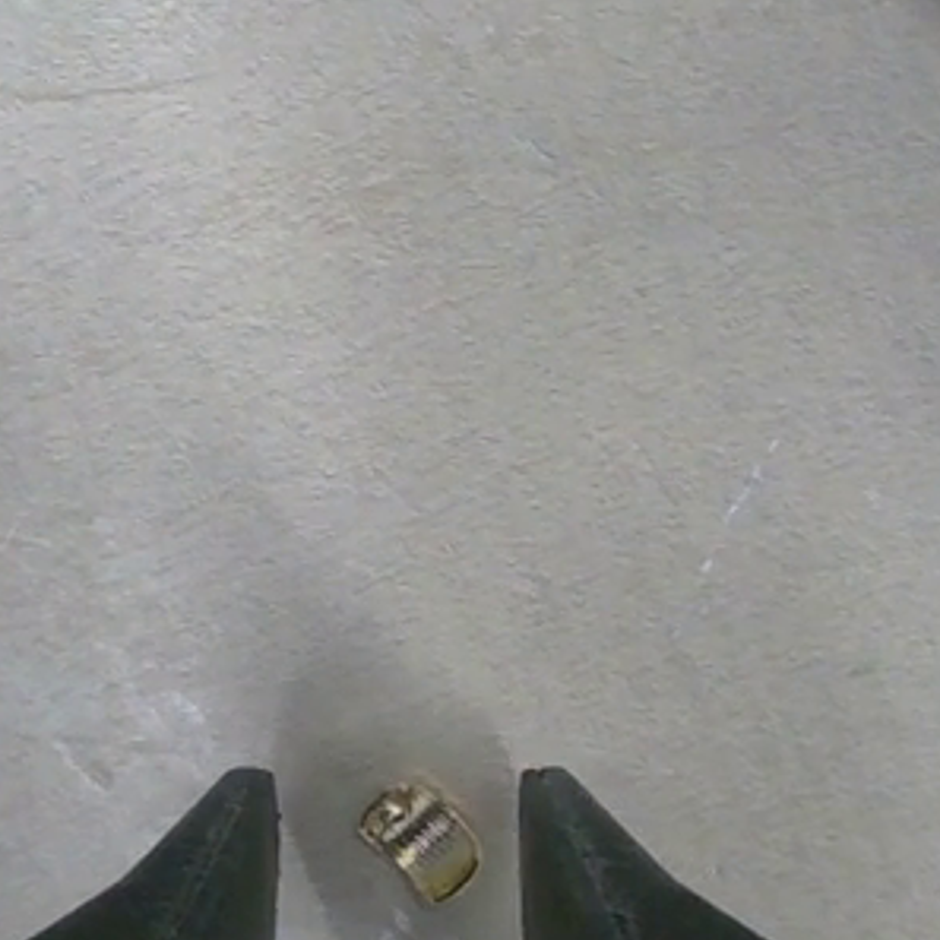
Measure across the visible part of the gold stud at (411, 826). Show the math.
Real size: about 1.5 cm
Opposite edges: (379, 794), (467, 881)
Size in pixels = sqrt((467 - 379)^2 + (881 - 794)^2) = 124 px
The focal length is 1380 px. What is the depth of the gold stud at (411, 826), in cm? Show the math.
Distance from the camera = focal length * real size / size in pixels = 1380 * 1.5 / 124 = 16.7 cm
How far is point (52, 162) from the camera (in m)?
0.146
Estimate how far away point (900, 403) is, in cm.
14.8
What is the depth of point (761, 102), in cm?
14.2
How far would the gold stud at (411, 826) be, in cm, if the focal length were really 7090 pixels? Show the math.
Distance from the camera = focal length * real size / size in pixels = 7090 * 1.5 / 124 = 85.8 cm
